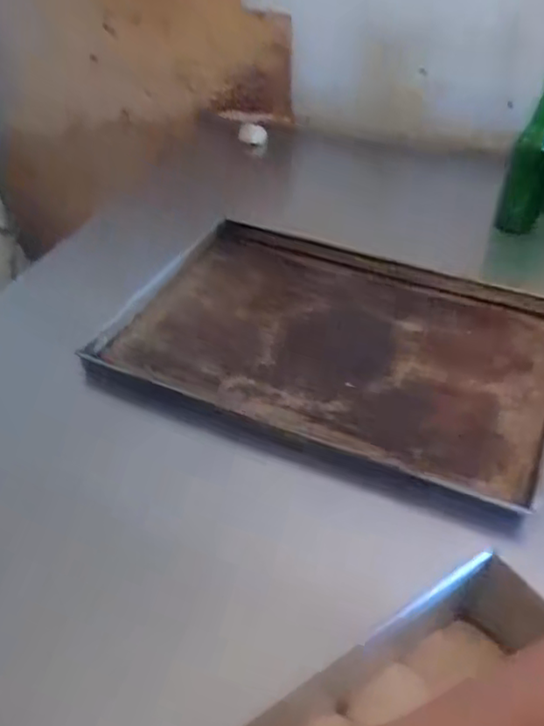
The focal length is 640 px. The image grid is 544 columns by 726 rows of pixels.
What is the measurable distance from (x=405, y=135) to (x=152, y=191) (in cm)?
64.5

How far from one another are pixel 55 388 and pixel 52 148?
0.62m

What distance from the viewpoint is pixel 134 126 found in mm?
1483

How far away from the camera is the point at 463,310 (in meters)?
0.98

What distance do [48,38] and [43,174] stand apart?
31.3cm

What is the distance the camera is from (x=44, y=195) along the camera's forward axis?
164.6 centimetres

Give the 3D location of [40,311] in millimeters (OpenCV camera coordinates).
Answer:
(-446, -98, 1245)

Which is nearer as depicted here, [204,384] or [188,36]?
[204,384]

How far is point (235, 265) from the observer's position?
103.1 centimetres

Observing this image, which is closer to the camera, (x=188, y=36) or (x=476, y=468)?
(x=476, y=468)

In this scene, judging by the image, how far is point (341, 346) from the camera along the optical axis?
0.92 metres

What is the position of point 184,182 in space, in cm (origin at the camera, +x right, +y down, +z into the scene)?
(-21.4, -43.9, 159.2)

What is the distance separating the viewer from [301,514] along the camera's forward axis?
138.3cm

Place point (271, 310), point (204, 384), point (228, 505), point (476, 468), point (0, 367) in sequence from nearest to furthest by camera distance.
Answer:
1. point (476, 468)
2. point (204, 384)
3. point (271, 310)
4. point (0, 367)
5. point (228, 505)

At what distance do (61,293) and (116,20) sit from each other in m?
0.64

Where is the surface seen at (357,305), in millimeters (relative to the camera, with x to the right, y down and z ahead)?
(130, -87, 988)

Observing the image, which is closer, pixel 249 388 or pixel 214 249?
pixel 249 388

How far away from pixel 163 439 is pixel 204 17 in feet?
2.90

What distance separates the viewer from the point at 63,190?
1.65 meters

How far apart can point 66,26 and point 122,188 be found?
0.38 meters

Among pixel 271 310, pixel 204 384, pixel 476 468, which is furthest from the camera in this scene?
pixel 271 310

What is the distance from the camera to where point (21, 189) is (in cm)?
162.9

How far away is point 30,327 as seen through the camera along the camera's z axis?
1.25 meters
